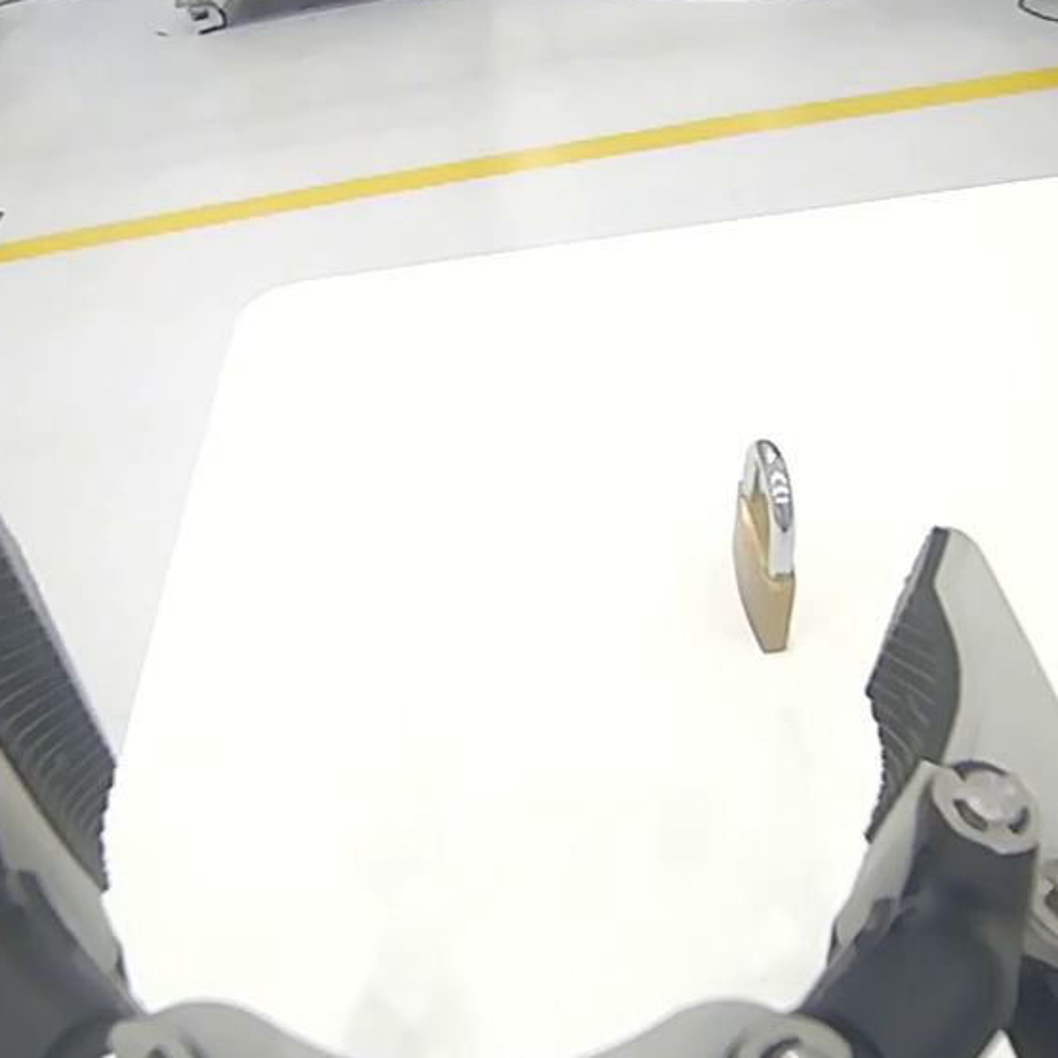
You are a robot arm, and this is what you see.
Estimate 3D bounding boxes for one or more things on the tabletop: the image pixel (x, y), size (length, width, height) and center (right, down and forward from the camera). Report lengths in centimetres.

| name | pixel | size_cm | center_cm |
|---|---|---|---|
| brass padlock | [765, 515] | [3.2, 1.2, 6.0] | [6.8, 0.9, 27.2] |

